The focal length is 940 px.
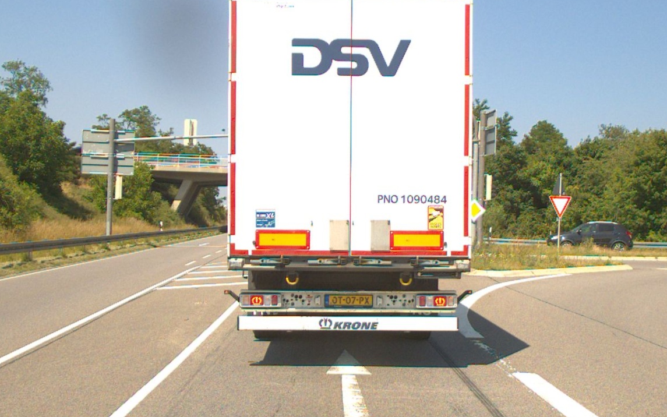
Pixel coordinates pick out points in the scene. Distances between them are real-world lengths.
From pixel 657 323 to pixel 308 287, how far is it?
6083mm

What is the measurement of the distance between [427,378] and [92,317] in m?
7.29

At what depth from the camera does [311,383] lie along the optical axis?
29.8 ft

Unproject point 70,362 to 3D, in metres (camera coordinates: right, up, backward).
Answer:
(-2.86, -1.60, -10.28)

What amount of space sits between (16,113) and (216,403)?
70.2 metres

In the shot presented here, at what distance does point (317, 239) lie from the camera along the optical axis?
10188 mm

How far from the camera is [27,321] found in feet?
47.0

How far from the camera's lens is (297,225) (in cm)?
1021

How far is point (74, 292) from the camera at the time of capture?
2001cm

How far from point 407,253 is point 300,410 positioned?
102 inches

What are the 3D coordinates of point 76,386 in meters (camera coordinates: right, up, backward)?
(-2.38, -1.57, -8.76)

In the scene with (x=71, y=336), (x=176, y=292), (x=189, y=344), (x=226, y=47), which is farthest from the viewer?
(x=176, y=292)

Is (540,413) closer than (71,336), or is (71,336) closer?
(540,413)

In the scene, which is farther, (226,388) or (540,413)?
(226,388)

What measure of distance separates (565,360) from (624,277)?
18539 mm

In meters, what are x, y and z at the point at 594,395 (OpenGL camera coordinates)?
(2.39, -1.63, -8.53)

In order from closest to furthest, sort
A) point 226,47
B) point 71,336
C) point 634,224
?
point 226,47, point 71,336, point 634,224

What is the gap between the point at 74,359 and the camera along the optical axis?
34.3 feet

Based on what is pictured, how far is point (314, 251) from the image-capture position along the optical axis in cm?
977

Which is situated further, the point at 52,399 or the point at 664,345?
the point at 664,345

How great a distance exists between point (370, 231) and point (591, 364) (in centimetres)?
291

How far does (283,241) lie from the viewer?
9.78 m

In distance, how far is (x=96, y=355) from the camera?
10.7m
